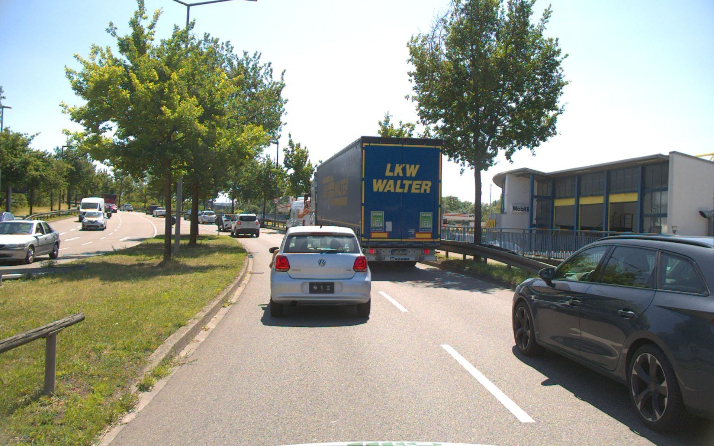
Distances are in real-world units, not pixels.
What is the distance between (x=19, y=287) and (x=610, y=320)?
1145 centimetres

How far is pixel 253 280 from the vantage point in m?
15.9

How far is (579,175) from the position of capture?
4038 centimetres

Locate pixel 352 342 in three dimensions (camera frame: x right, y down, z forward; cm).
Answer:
(-14, 154, 789)

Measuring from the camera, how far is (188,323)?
8103mm

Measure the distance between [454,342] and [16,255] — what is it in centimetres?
1755

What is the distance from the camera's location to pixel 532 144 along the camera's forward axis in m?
19.4

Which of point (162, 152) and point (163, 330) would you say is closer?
point (163, 330)

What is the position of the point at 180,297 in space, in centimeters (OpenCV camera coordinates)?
(-309, 128, 1021)

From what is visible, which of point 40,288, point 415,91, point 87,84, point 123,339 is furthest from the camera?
point 415,91

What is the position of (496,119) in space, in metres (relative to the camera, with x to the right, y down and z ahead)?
(4.26, -3.03, 19.15)

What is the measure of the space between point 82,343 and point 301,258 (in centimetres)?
350

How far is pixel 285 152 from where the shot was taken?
5548 cm

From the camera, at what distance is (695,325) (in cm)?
434

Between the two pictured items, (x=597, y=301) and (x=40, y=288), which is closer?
(x=597, y=301)

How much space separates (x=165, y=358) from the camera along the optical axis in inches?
251

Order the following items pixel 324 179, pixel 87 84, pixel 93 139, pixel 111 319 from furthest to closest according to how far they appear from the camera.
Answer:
1. pixel 324 179
2. pixel 93 139
3. pixel 87 84
4. pixel 111 319

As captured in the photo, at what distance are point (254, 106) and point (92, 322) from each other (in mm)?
21490

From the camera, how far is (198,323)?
27.2 feet

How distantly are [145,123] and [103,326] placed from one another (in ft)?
35.7

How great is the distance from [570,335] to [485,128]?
44.0ft

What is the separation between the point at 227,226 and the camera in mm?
51670
